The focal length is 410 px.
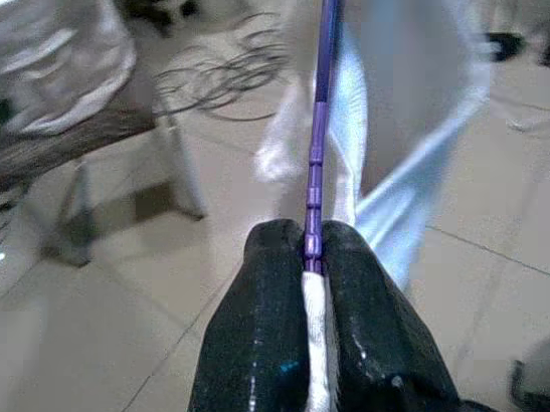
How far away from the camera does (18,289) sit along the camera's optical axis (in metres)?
1.08

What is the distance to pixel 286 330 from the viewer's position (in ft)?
0.20

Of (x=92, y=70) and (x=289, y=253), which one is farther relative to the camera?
(x=92, y=70)

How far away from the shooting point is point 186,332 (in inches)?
37.20

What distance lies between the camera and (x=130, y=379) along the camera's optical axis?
2.948ft

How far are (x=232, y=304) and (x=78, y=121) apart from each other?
2.926 ft

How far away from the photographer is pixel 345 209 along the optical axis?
0.366 ft

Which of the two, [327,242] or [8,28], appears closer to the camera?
[327,242]

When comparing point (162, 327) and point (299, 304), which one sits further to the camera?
point (162, 327)

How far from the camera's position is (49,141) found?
0.84 metres

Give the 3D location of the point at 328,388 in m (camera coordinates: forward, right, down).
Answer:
(0.066, 0.008, 0.029)

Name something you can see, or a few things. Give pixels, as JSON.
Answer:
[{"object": "purple hanger", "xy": [324, 89]}]

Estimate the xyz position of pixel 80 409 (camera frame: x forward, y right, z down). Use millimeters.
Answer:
(874, -418, 438)

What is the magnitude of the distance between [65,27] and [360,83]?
2.676 ft

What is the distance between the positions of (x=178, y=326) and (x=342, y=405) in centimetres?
95.9

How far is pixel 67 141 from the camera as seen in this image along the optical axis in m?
0.84

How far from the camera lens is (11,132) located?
2.748ft

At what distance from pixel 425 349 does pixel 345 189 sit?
0.06 metres
